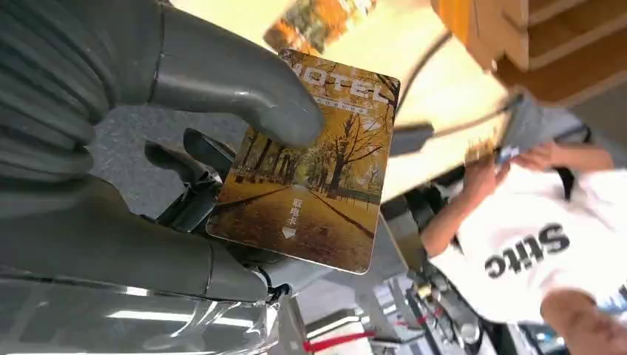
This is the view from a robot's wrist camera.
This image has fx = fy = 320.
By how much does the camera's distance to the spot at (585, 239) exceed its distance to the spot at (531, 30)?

~56.7 cm

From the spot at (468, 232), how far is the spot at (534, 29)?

~75.2 cm

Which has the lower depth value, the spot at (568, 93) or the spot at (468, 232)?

the spot at (568, 93)

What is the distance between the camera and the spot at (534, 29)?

~19.2 cm

